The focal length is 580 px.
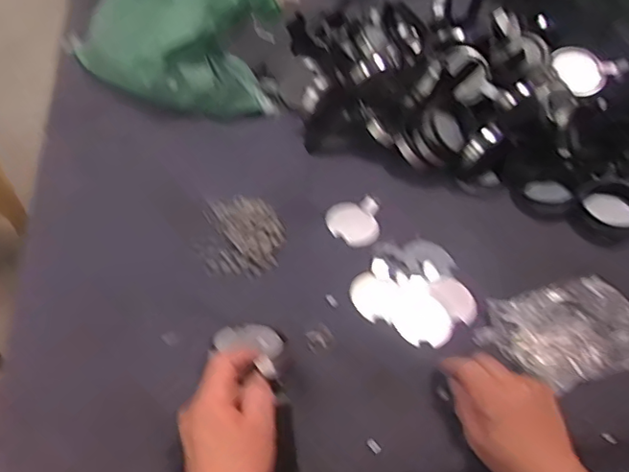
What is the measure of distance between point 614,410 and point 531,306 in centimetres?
11.7

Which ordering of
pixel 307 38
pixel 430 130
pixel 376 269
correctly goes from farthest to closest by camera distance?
1. pixel 307 38
2. pixel 430 130
3. pixel 376 269

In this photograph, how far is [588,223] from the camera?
687 mm

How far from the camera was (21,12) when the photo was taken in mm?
1781

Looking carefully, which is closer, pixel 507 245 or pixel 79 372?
pixel 79 372

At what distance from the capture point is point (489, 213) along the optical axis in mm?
716

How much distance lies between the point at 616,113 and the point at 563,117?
56 millimetres

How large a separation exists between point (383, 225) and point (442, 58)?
259 mm

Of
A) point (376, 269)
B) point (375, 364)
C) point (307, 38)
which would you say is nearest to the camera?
point (375, 364)

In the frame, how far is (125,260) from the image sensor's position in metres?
0.564

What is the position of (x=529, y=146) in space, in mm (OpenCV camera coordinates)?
(277, -115, 759)

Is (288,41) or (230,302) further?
(288,41)

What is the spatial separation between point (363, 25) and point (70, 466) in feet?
2.112

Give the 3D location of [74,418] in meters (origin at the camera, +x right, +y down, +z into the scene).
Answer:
(-0.192, 0.146, 0.452)

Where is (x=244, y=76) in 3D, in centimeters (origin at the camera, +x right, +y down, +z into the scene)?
(-9.4, -21.3, 76.7)

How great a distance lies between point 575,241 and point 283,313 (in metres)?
0.368

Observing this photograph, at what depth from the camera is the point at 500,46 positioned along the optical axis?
2.614 ft

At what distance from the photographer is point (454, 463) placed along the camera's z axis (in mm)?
485

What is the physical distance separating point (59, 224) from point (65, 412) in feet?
0.718

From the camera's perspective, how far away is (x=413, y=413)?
1.660 feet

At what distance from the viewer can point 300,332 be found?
21.46 inches

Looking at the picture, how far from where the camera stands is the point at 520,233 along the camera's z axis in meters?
0.708

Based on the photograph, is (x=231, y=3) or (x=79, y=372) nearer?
(x=79, y=372)
